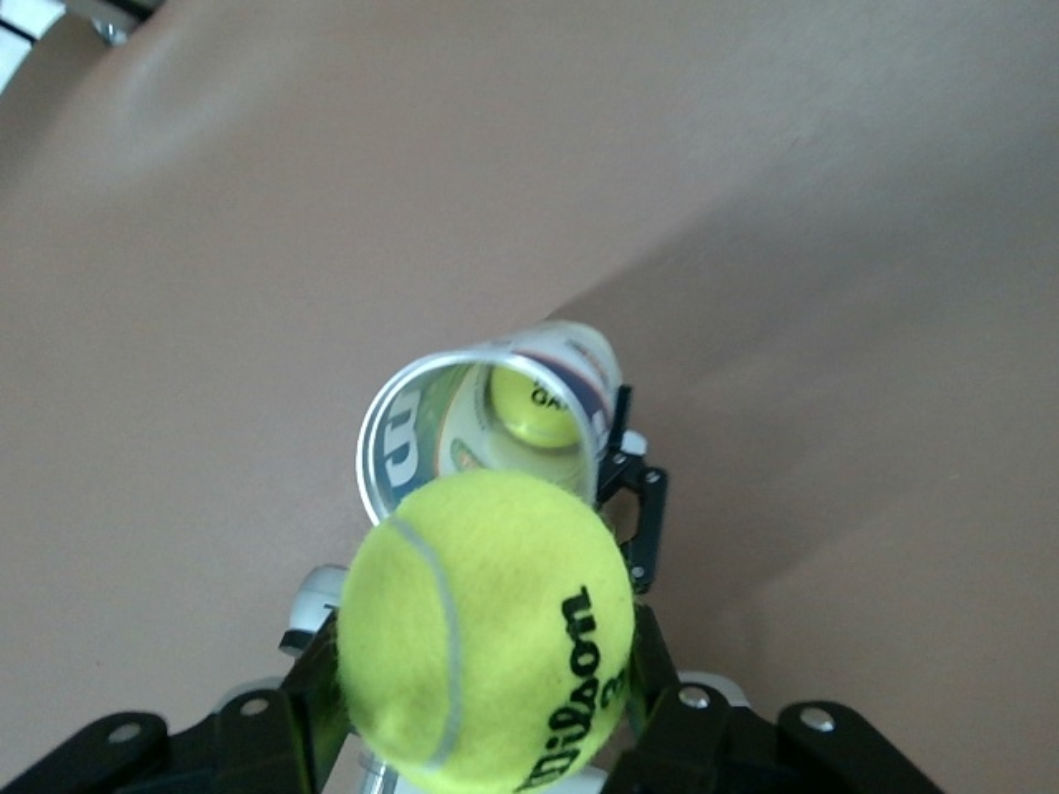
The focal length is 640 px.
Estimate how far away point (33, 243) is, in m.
0.447
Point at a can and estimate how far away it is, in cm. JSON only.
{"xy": [432, 425], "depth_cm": 24.1}
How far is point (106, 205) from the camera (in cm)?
43.1
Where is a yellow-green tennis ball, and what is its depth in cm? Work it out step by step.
Pixel: (487, 607)
Opposite edges: (338, 631), (632, 631)
Size in pixels = 632 - 338 = 294 px
Physical size ~ 6.1 cm
Depth = focal length * physical size / size in pixels = 640 * 6.1 / 294 = 13.3 cm
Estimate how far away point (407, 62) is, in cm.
38.0
